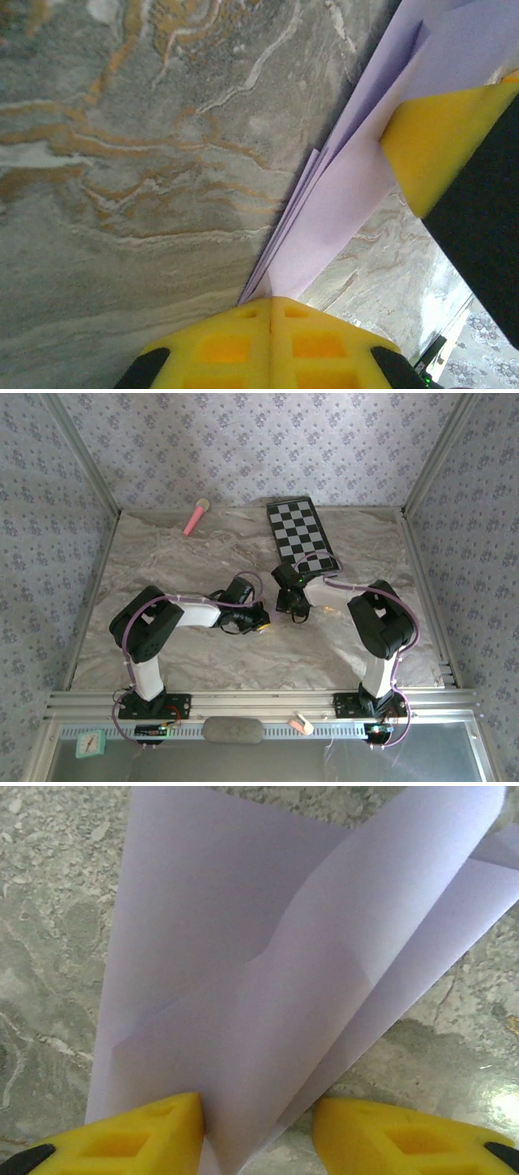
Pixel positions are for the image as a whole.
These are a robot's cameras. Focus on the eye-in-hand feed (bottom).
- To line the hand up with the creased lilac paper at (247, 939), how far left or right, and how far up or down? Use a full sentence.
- For the TCP to aim directly at the creased lilac paper at (247, 939), the required in-plane correction is 0.2 inches to the left and 1.8 inches up.
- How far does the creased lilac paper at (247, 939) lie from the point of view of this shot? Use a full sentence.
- The distance between the lens and the creased lilac paper at (247, 939) is 3.1 inches.
